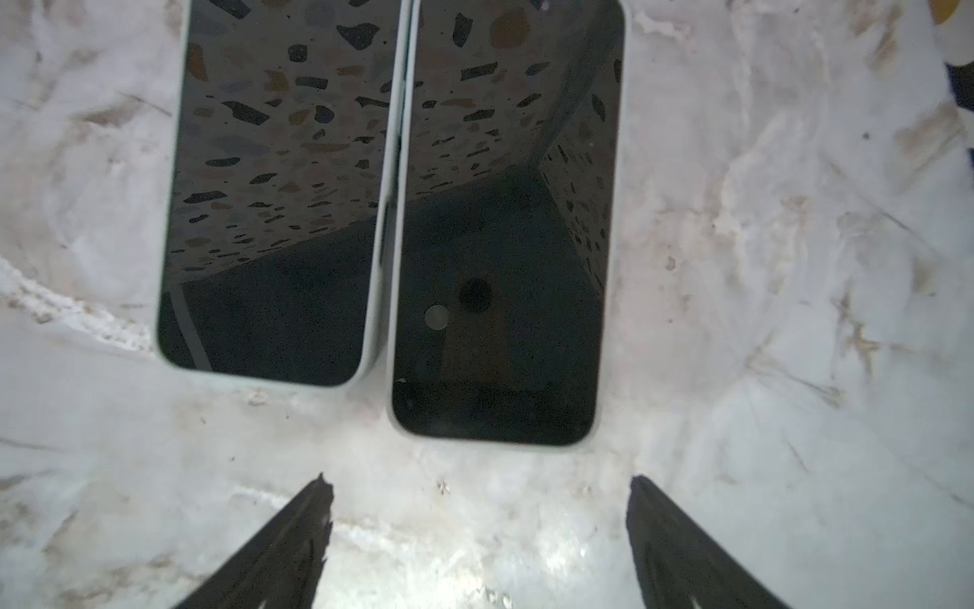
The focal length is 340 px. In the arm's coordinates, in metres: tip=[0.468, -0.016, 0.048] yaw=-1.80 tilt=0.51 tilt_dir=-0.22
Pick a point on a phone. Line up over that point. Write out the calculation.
Phone: pixel (515, 68)
Spot straight below the gripper: (476, 451)
Gap right in the picture ≈ 0.013 m
Gap up in the picture ≈ 0.124 m
Picture right, in the arm's axes = (cos(yaw), sin(yaw)) = (cos(-1.80), sin(-1.80)) = (-0.227, -0.974)
Picture up, in the arm's axes = (-sin(yaw), cos(yaw)) = (0.974, -0.227)
Move = gap right × picture right + gap up × picture up = 0.013 × (-0.227, -0.974) + 0.124 × (0.974, -0.227) = (0.118, -0.041) m
New position = tip + move = (0.468, -0.016) + (0.118, -0.041) = (0.586, -0.057) m
Distance to move = √(0.118² + (-0.041)²) = 0.125 m
Lined up already (within 0.02 m)? 0.125 ≥ 0.02, so no
